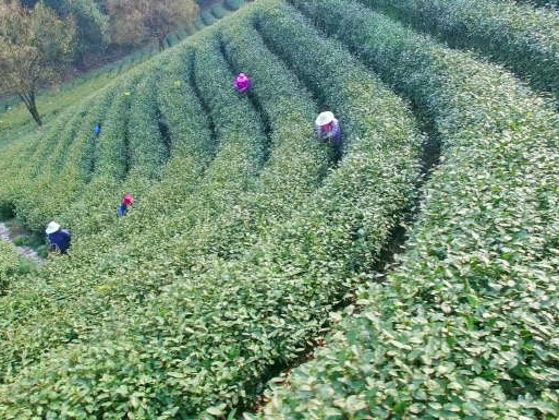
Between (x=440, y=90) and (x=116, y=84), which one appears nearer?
(x=440, y=90)

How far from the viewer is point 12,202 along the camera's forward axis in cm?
2178

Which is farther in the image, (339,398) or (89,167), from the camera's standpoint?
(89,167)

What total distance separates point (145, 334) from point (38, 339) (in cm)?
254

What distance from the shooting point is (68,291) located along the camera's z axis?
966 cm

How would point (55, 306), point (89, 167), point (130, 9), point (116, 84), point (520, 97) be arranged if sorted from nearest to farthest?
point (55, 306)
point (520, 97)
point (89, 167)
point (116, 84)
point (130, 9)

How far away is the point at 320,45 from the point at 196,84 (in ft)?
25.8

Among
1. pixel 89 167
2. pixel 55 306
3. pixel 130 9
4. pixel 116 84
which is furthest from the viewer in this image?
pixel 130 9

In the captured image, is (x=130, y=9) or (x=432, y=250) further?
(x=130, y=9)

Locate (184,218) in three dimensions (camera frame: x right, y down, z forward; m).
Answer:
(-2.38, 0.22, 11.76)

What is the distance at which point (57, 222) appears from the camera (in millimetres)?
17705

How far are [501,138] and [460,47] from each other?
10661 mm

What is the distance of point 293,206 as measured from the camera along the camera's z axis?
10158mm

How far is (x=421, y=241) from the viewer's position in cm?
573

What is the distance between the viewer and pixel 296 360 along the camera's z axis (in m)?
6.28

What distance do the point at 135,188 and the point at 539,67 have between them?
44.6 feet

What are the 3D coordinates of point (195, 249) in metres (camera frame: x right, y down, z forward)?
(-1.62, 0.75, 9.06)

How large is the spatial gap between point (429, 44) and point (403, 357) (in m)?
14.1

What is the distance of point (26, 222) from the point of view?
19.6 meters

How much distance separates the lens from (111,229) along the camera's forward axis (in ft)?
46.3

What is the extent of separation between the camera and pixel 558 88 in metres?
11.1

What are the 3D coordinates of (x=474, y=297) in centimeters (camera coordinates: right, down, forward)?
(176, 79, 435)

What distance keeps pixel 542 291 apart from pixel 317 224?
158 inches
